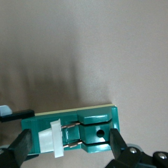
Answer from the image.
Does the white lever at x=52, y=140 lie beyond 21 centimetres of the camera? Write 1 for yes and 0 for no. 0
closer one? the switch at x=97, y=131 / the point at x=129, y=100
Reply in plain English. Comparing the switch at x=97, y=131 and the point at x=129, y=100, the smaller distance from the camera belongs to the switch at x=97, y=131.
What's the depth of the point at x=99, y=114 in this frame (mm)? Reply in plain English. The point at x=99, y=114 has a depth from the camera of 152 millimetres.
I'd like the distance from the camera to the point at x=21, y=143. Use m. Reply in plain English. The depth of the point at x=21, y=143 is 0.124 metres.
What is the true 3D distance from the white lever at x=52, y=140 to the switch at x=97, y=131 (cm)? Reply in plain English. The white lever at x=52, y=140 and the switch at x=97, y=131 are 5.1 centimetres apart.
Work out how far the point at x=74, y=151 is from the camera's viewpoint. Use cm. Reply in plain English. The point at x=74, y=151 is at a depth of 19.4 centimetres.
